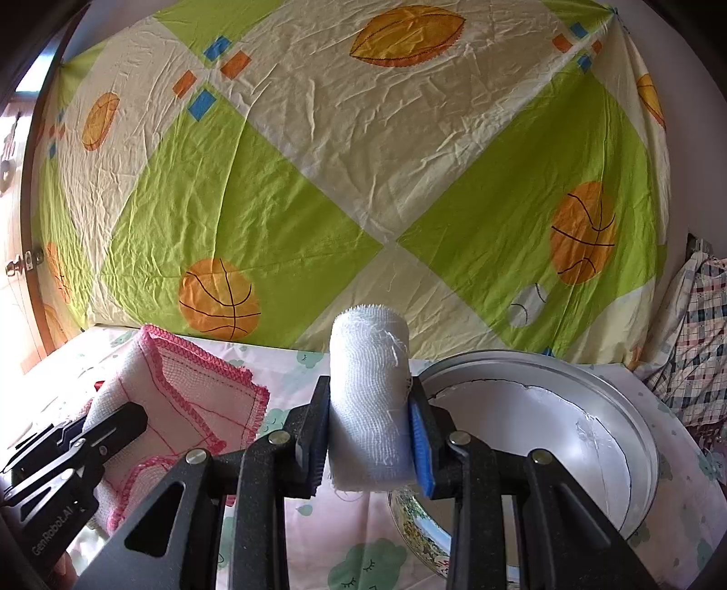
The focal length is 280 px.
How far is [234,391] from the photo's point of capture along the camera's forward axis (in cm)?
17.7

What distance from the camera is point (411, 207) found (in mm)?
309

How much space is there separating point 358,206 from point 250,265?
16.1cm

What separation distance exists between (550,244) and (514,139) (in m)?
0.154

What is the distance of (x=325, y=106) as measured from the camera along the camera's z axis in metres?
0.260

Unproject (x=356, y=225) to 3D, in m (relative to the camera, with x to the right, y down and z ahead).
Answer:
(-0.012, -0.104, 0.322)

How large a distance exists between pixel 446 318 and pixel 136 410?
374mm

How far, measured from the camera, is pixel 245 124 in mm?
266

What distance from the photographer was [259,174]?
294 mm

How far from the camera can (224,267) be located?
34.6 cm

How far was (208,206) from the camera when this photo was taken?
0.310 metres

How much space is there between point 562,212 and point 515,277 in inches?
4.83

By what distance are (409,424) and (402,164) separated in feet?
0.944

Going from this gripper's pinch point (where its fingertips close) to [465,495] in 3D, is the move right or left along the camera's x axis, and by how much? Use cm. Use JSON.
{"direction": "right", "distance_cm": 2.3}

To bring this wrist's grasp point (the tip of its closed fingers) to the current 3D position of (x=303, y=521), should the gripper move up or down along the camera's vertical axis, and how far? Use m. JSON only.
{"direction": "down", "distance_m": 0.130}

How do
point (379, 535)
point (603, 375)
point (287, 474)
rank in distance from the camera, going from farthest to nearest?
1. point (603, 375)
2. point (379, 535)
3. point (287, 474)

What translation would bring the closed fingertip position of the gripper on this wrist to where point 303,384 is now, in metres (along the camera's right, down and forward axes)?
(-0.083, 0.057, 0.219)

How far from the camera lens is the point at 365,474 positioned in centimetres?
8.5

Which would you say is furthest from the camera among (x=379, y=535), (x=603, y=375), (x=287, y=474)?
(x=603, y=375)

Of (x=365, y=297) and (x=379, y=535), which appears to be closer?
(x=379, y=535)

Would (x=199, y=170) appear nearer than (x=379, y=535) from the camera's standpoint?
No

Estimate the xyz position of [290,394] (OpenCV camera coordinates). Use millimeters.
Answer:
(-95, 102, 329)

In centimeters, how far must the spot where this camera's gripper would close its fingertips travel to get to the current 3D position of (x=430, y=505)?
10.6

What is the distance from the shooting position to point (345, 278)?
0.362 metres

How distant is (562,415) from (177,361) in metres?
0.392

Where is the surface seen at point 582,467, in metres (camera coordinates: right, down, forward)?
(0.217, 0.157, 0.185)

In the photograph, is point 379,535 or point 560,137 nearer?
point 379,535
